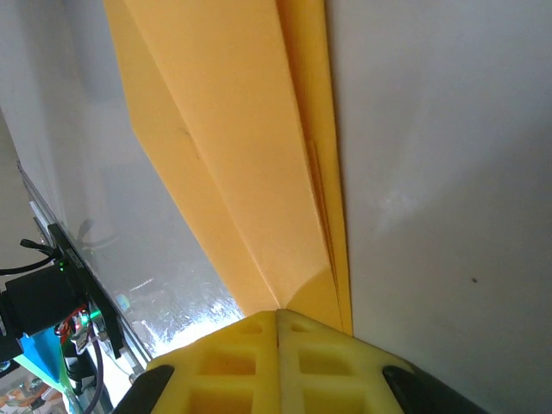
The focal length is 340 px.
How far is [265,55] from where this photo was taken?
0.209 feet

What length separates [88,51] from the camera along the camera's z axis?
0.143m

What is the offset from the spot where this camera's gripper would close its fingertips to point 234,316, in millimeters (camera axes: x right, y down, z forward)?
(-15, 5, 25)

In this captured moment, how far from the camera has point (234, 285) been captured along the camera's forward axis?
0.359ft

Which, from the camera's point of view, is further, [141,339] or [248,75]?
[141,339]

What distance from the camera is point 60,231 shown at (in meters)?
0.419

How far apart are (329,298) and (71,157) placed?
0.230 meters

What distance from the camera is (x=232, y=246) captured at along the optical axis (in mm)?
101

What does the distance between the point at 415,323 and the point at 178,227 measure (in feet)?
0.307

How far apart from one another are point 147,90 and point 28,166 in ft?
1.542

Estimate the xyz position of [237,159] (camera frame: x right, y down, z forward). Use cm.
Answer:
(-0.9, -1.1, 8.2)

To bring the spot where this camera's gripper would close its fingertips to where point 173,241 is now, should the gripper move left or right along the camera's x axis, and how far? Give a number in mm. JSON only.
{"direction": "left", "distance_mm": 43}

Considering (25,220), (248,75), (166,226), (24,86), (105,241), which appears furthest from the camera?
(25,220)

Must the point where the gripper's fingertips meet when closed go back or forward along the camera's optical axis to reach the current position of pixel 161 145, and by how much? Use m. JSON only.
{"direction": "forward", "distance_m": 0.021}

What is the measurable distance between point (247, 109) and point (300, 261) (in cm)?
3.6

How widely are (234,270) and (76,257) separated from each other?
0.341m

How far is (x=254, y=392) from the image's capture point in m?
0.056

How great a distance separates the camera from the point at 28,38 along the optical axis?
21.8cm

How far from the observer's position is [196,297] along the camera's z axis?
141mm

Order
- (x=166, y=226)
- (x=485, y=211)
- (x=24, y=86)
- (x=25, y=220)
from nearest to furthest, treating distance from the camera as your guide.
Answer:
1. (x=485, y=211)
2. (x=166, y=226)
3. (x=24, y=86)
4. (x=25, y=220)

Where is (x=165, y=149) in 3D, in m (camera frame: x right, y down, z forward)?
(-0.037, -0.019, 0.114)

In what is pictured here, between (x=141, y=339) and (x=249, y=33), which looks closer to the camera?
(x=249, y=33)

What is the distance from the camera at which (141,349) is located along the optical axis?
271 millimetres

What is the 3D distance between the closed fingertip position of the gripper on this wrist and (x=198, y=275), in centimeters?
4.8

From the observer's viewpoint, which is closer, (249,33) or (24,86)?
(249,33)

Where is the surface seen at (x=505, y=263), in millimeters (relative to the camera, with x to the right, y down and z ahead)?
(32, 8, 47)

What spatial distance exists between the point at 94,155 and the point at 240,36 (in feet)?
0.513
